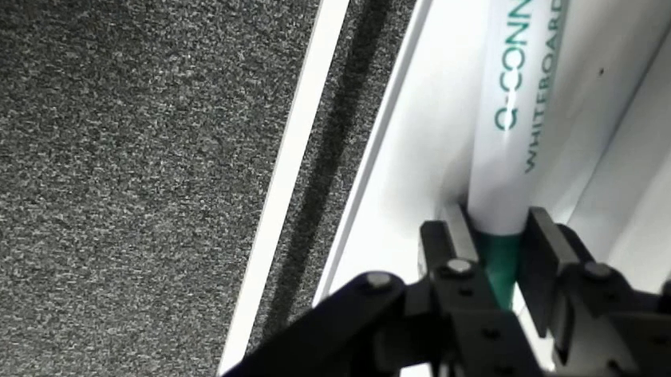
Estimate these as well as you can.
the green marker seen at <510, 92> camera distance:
14.3 cm
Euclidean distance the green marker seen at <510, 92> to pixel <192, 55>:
68.7 cm
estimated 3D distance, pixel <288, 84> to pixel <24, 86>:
34.6 cm
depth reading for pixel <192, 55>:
76.8 cm
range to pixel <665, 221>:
15.4 cm
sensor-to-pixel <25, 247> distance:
83.0 cm
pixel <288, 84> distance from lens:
81.0 cm
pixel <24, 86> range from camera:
74.3 cm
